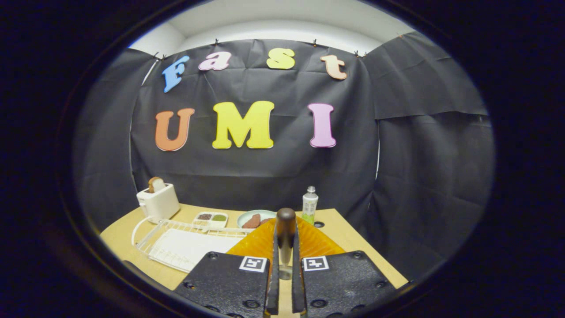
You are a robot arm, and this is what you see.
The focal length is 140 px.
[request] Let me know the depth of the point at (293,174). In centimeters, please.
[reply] Looks like 79.4 centimeters.
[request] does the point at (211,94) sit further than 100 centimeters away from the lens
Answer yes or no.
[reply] no
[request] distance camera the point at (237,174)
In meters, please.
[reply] Roughly 0.743 meters.
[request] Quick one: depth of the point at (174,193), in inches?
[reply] Depth: 20.2 inches.
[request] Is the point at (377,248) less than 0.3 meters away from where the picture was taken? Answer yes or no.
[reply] no
